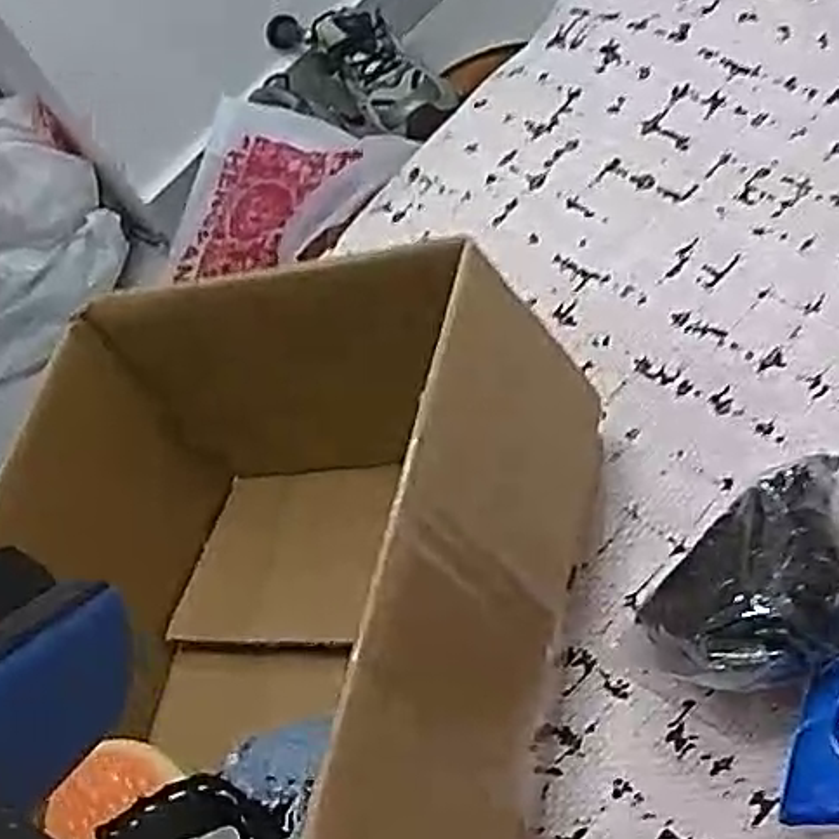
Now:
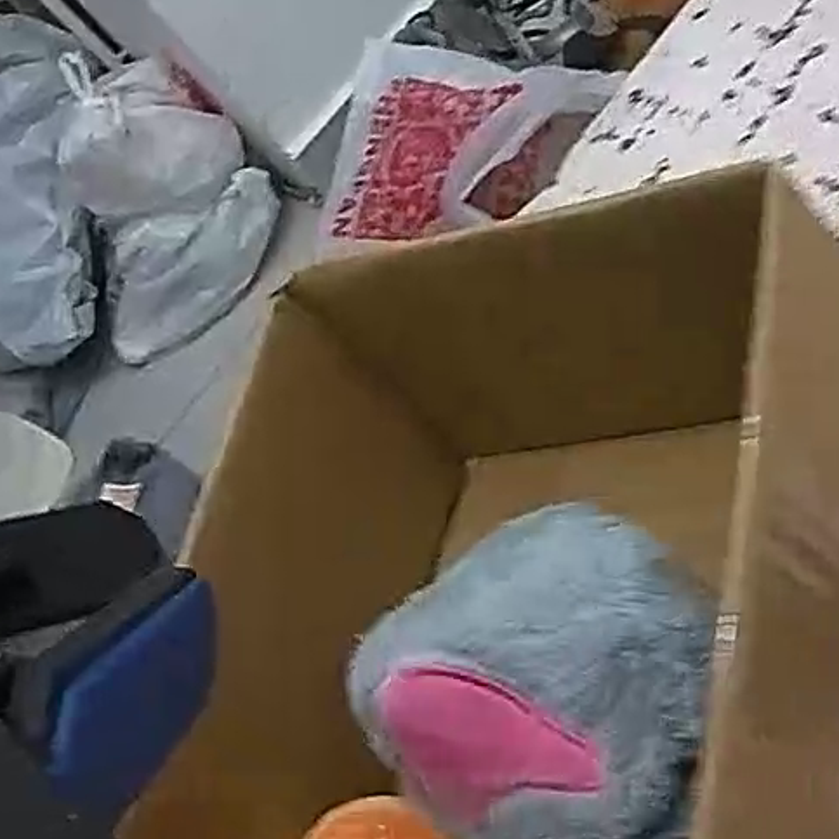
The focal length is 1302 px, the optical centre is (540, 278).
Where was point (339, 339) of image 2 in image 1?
[123, 365]
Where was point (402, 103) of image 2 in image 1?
[249, 159]
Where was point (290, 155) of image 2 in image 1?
[143, 201]
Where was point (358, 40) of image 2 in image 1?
[215, 96]
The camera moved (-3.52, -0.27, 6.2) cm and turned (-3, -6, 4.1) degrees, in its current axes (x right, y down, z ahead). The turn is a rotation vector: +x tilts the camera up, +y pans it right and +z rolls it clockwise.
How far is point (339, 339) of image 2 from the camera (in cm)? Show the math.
In image 1: (123, 365)
Lens distortion: too large to triangulate
Depth by eye: about 36.6 cm
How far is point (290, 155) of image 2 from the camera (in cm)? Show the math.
In image 1: (143, 201)
Lens distortion: too large to triangulate
Depth by eye: about 141.5 cm
